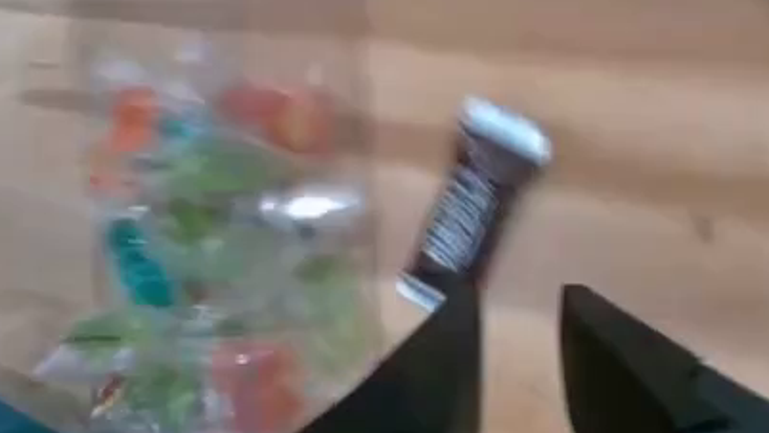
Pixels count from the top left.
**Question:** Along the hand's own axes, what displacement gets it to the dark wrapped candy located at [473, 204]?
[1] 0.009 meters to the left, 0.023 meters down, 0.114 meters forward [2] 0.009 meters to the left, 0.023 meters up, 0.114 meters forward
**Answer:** 1

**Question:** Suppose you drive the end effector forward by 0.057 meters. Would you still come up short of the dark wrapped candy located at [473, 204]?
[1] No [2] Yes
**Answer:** 2

